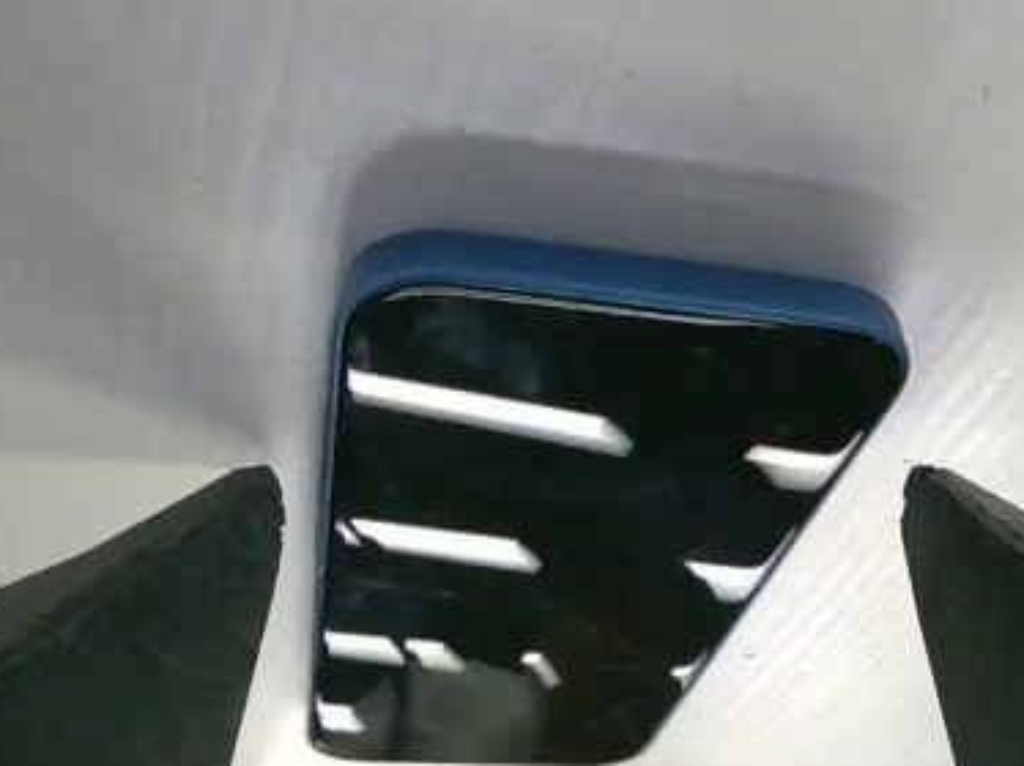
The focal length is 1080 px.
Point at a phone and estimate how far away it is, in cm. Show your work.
Position in the image: (581, 444)
Endpoints: (325, 489), (800, 525)
Apparent span = sqrt((800 - 325)^2 + (525 - 489)^2) = 476 px
Actual span: about 6.9 cm
Distance from the camera = focal length * actual span / apparent span = 1080 * 6.9 / 476 = 15.7 cm
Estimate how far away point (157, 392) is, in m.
0.142
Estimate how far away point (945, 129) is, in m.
0.118
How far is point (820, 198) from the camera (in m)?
0.124
